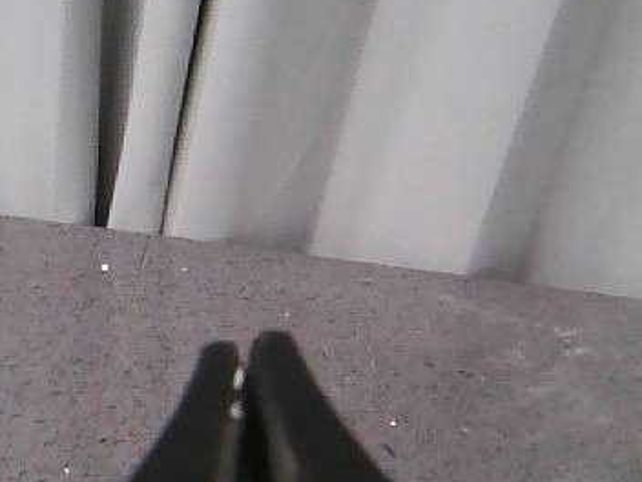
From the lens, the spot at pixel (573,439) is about 0.578 m away.
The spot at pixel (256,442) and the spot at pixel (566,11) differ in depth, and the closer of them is the spot at pixel (256,442).
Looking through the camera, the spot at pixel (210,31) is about 0.597 m away.
